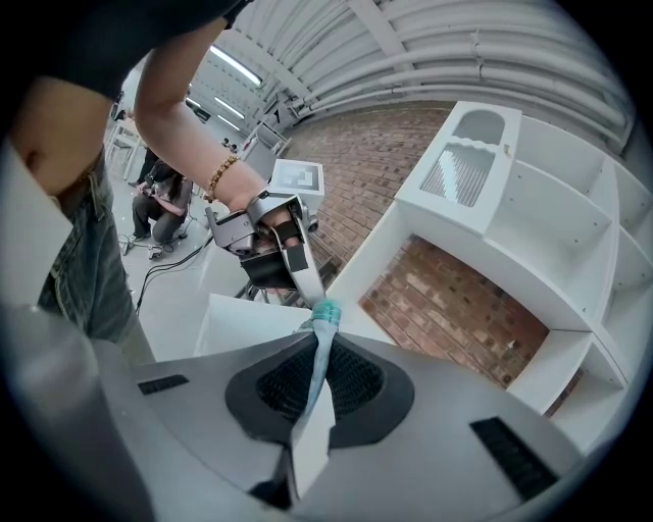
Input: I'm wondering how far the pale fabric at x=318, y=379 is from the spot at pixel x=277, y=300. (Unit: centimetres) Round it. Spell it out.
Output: one hundred five centimetres
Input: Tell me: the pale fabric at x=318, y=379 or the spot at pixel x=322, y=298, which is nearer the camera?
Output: the pale fabric at x=318, y=379
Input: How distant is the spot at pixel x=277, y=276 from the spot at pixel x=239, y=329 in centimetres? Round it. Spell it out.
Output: twenty-one centimetres
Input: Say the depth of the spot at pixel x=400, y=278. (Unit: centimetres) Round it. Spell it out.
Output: sixty-nine centimetres
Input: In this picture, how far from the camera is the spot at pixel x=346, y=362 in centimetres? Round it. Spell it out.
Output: eight centimetres
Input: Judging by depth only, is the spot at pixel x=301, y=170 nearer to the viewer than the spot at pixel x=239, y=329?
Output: yes
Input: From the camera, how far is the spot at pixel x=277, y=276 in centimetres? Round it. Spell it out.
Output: twenty centimetres
